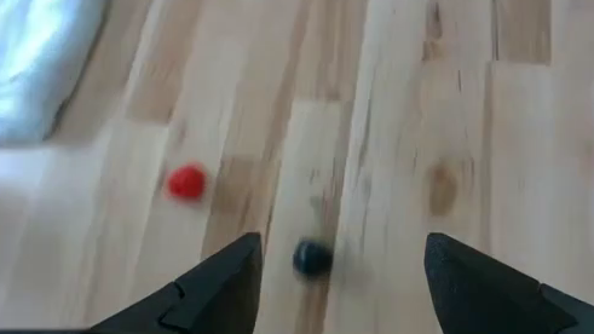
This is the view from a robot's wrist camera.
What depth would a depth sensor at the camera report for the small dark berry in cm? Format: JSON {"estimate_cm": 23.6}
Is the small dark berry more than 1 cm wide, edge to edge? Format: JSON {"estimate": true}
